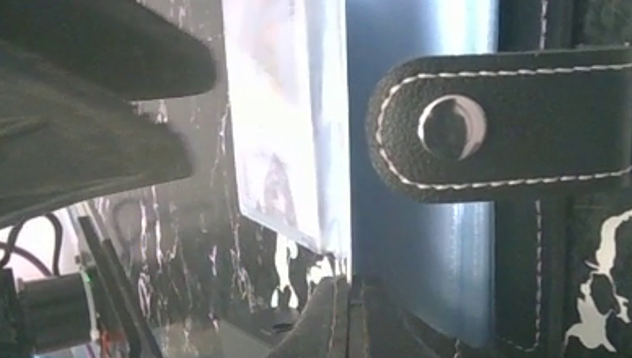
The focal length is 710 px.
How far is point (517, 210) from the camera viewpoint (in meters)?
0.139

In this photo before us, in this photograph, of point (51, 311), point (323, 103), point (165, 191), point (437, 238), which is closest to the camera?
point (437, 238)

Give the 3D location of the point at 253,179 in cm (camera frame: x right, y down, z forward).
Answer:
(-2.1, 0.0, 24.3)

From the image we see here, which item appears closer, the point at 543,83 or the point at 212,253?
the point at 543,83

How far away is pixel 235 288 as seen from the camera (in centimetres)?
30.7

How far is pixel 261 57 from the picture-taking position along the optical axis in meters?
0.222

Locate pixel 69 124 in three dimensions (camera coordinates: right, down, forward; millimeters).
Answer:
(-57, -13, 170)

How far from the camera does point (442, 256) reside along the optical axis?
158 mm

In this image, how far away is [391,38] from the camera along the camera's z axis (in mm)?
160

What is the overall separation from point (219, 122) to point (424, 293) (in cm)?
15.3

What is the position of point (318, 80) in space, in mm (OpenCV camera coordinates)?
(1, -27, 194)

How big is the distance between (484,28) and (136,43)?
0.107 metres

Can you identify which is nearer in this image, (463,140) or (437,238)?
(463,140)

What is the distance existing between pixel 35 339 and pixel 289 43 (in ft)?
1.520

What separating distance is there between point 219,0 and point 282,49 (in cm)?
7.8

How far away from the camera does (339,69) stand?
182 mm

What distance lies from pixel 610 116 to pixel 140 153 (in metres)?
0.112

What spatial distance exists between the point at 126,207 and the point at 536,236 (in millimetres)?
397

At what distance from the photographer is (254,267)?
0.923 ft

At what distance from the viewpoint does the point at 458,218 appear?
0.498 feet

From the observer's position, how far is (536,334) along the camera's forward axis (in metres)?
0.139

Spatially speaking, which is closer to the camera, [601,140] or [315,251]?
[601,140]

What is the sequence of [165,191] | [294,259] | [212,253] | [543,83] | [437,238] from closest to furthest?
[543,83], [437,238], [294,259], [212,253], [165,191]
